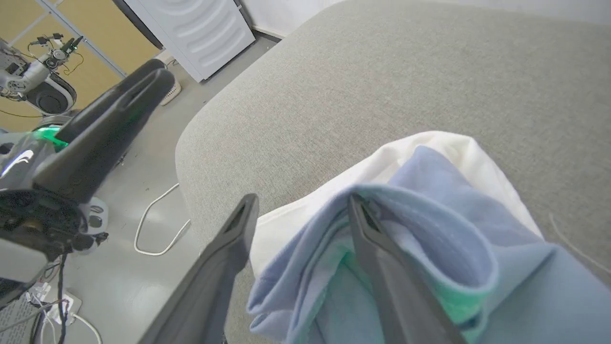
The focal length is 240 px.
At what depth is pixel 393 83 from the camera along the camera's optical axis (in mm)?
249

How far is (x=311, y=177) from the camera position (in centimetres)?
22.1

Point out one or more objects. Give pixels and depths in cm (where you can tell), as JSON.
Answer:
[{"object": "white appliance", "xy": [205, 28], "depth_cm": 154.9}, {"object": "loose white cord", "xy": [137, 232]}, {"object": "floor", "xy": [157, 157]}, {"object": "garment", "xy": [453, 215]}]

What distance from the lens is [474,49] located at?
24.2 cm

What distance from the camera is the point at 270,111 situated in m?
0.298

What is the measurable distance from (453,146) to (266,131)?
19.1 cm

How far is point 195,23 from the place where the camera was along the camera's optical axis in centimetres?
150.5

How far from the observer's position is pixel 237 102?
0.343 m

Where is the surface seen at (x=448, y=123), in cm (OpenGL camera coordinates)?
(12.4, 4.1, -19.9)

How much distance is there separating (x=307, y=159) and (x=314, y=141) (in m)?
0.022

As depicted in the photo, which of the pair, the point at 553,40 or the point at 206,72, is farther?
the point at 206,72

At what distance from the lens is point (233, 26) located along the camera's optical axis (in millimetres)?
1610

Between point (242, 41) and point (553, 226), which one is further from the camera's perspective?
point (242, 41)

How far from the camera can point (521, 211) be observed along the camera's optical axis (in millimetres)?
142

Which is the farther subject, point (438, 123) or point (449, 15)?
point (449, 15)

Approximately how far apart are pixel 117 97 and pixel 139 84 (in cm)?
2.1

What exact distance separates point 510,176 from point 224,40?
1882 millimetres

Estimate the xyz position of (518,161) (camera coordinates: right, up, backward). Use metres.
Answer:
(0.152, 0.007, -0.162)
